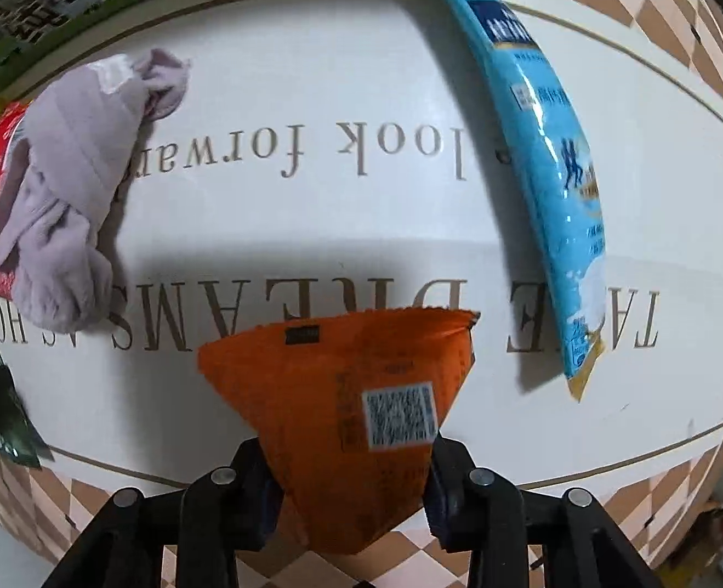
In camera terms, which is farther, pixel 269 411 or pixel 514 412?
pixel 514 412

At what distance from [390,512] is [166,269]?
106mm

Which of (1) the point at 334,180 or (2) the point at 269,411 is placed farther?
(1) the point at 334,180

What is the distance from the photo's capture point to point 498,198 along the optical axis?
0.337 ft

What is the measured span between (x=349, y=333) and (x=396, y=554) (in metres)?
0.129

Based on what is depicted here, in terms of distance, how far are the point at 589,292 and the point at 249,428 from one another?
0.128 metres

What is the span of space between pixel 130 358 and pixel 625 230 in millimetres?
205

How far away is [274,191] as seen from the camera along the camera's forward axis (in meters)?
0.102

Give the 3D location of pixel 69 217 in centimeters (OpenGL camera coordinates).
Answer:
(-9.1, 2.7, -7.5)

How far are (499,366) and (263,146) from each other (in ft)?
0.361

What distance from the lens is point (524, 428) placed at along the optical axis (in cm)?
11.8

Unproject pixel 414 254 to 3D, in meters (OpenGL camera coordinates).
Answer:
(0.017, 0.012, -0.106)

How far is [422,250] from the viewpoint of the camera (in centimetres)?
10.6

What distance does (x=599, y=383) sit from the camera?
0.380 feet

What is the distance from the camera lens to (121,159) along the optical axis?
89 millimetres

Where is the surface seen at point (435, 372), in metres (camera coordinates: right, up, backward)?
(0.019, -0.020, -0.084)

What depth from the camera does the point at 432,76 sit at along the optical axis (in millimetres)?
95

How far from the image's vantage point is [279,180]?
10.1cm

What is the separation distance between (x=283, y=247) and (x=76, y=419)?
14.1cm

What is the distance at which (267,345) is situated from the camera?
88mm

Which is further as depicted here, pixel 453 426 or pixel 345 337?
pixel 453 426
